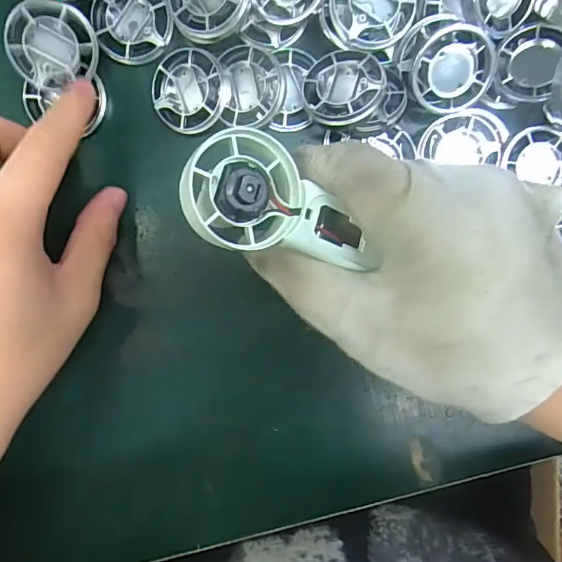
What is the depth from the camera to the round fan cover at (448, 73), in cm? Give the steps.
Edges: (453, 23), (453, 112)
Physical size across the line of sight ≈ 4.2 cm
Size in the image = 112 - 23 = 89 px
Focal length ≈ 500 px
Distance from the camera = focal length · physical size / size in the image = 500 · 4.2 / 89 = 23.6 cm
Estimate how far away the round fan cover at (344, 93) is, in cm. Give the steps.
Edges: (302, 88), (385, 88)
Physical size across the line of sight ≈ 3.9 cm
Size in the image = 385 - 302 = 83 px
Distance from the camera = focal length · physical size / size in the image = 500 · 3.9 / 83 = 23.5 cm
